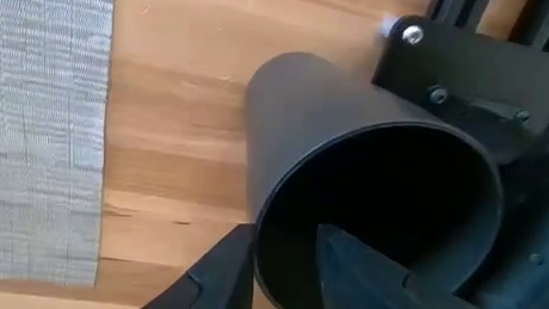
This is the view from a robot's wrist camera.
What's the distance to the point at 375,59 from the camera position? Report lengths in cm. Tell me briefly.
The z-distance from the camera to the point at 375,59 is 23.6 centimeters.
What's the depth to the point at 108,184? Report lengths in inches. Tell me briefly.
The point at 108,184 appears at a camera distance of 9.1 inches.
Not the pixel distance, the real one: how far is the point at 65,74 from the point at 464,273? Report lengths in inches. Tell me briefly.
The distance from the point at 65,74 to the point at 464,273 is 8.0 inches.
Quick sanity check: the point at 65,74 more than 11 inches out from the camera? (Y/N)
N
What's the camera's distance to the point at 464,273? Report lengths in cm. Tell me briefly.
Looking through the camera, the point at 464,273 is about 12.6 centimeters away.
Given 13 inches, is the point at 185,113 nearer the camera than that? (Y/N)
Y
